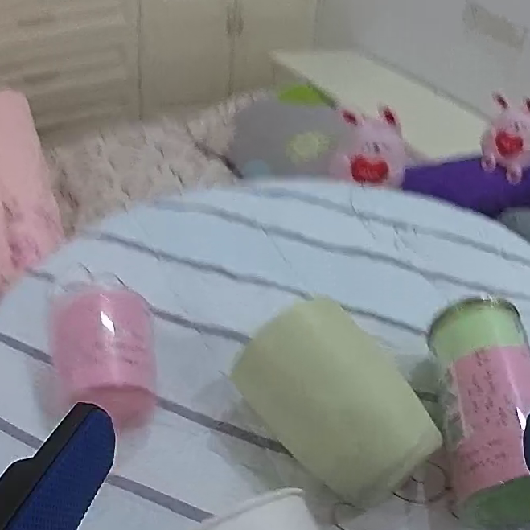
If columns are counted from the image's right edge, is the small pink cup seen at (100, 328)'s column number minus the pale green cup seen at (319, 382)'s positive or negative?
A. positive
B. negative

A

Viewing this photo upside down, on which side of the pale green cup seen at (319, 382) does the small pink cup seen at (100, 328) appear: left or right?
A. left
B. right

B

